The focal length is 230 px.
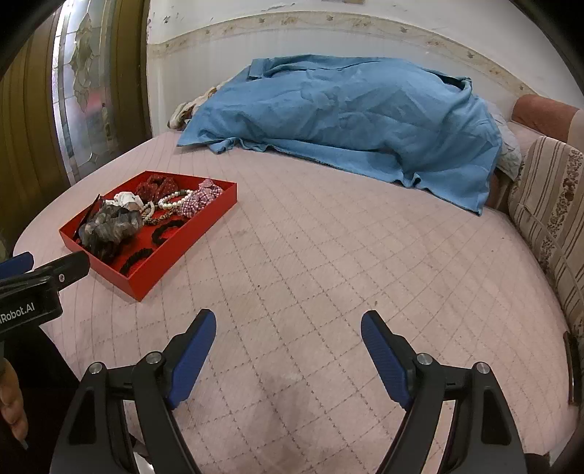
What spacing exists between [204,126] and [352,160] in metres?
0.48

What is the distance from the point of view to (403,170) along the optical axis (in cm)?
52.8

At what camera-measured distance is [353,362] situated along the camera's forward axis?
175 mm

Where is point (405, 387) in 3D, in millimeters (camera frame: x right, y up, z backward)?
(41, -48, -60)

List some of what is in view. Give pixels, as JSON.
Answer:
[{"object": "striped cushion", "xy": [551, 204]}]

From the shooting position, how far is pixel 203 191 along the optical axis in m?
0.32

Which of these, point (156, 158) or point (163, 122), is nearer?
point (156, 158)

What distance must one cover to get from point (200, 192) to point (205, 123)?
473mm

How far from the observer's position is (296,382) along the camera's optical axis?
159mm

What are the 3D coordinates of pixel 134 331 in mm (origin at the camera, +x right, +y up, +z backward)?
(-151, -78, -174)

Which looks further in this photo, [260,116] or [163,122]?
[163,122]

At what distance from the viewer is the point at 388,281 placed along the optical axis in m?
0.26

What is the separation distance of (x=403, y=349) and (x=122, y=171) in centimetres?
73.3

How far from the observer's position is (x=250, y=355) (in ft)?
0.57

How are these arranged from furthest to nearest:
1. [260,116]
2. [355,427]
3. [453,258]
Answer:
[260,116]
[453,258]
[355,427]

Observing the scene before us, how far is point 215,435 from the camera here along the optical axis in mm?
120

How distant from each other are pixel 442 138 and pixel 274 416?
0.68m

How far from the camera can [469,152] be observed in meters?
0.43
